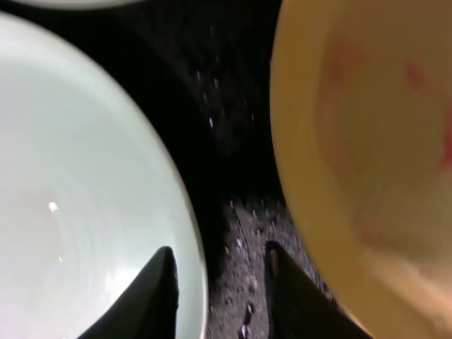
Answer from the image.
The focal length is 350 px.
Query: Determine the vertical component, in the gripper camera image, of the yellow plate @ x=427, y=114's offset from the gripper's pointing line. [cm] Round it. Answer in JSON. Count down as positive.
Result: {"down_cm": -4}
Query: State the lateral offset of the yellow plate @ x=427, y=114 with respect to the gripper tips. [cm] Round it. Answer in JSON. Use signs: + is right.
Result: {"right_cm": 6}
Query: If the end effector travels 3.8 centimeters straight along where it's pointed, does it stop short of the yellow plate @ x=427, y=114? Answer in JSON.
Result: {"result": false}
